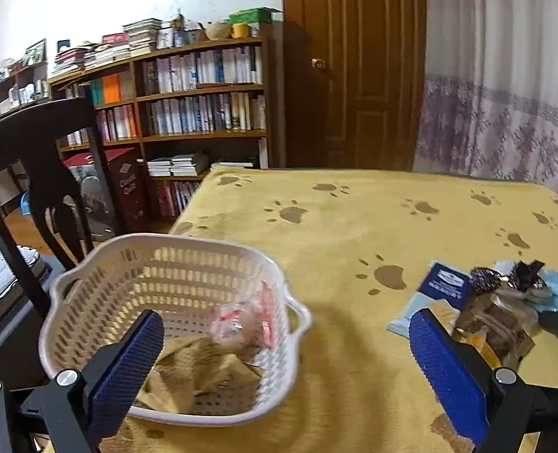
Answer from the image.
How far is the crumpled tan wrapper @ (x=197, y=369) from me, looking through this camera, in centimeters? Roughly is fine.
18 centimeters

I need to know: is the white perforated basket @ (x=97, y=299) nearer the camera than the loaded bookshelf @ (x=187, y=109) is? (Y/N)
Y

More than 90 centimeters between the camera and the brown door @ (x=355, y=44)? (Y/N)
Y

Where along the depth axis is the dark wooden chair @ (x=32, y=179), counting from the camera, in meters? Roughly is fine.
0.50 meters

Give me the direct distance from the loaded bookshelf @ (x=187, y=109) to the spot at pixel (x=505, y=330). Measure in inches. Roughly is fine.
71 inches

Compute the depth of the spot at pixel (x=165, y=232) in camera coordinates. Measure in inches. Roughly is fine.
75 inches

